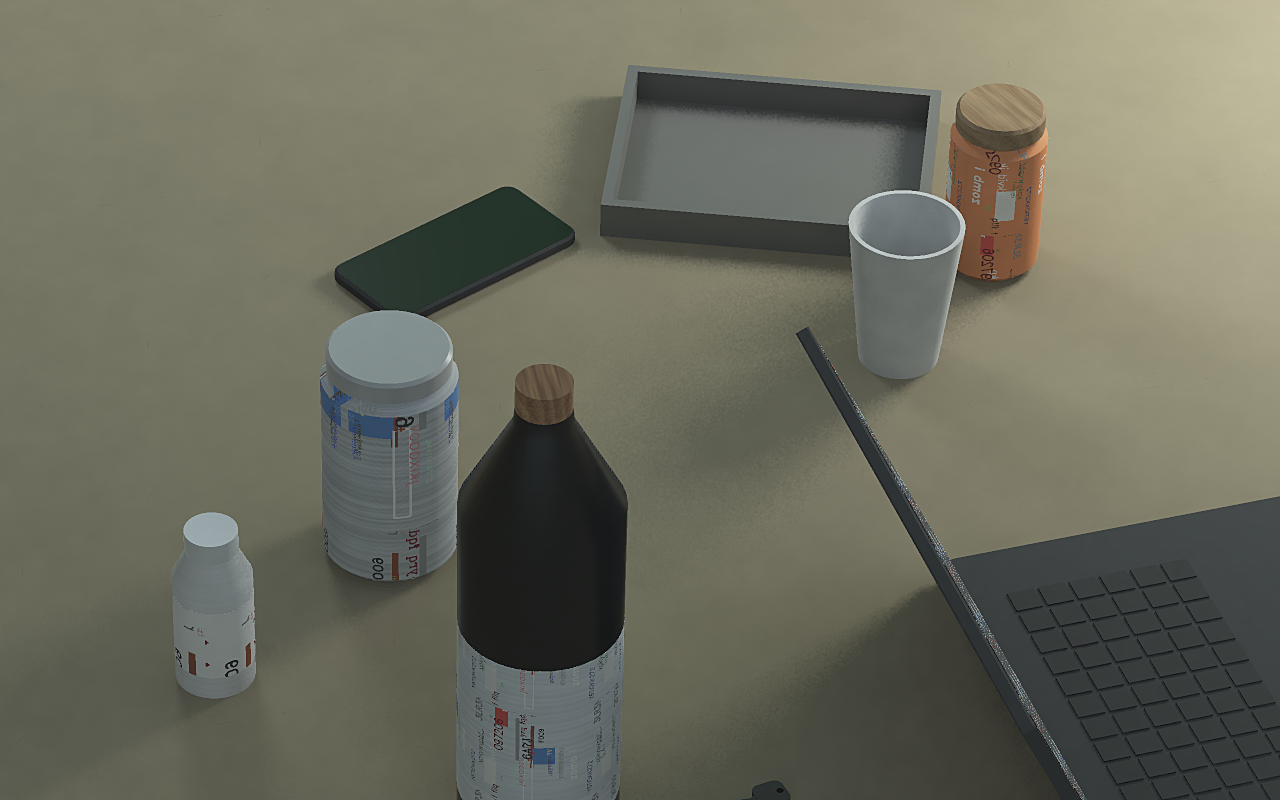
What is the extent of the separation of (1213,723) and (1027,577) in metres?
0.16

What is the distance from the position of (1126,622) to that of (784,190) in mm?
465

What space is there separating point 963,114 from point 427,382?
1.460ft

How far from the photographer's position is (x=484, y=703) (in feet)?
8.77

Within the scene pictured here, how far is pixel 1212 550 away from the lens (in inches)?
116.61

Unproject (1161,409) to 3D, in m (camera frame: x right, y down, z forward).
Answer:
(0.315, 0.006, 3.085)

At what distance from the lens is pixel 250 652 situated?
285.4 cm

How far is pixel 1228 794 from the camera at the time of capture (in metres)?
2.80

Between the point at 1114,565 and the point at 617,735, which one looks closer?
the point at 617,735

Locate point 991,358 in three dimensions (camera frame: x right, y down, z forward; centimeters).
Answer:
(21.5, -2.5, 312.0)

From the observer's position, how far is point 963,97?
10.294 ft

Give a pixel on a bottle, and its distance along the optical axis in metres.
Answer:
(213,610), 2.818 metres

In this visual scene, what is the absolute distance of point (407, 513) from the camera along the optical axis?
2903 mm

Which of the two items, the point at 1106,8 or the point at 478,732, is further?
the point at 1106,8

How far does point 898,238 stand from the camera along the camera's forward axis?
3102 millimetres

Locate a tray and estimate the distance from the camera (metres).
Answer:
(760,157), 3.276 metres

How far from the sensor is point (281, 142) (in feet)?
10.77

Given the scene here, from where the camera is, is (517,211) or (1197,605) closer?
(1197,605)

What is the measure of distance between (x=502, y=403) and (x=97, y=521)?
0.859ft
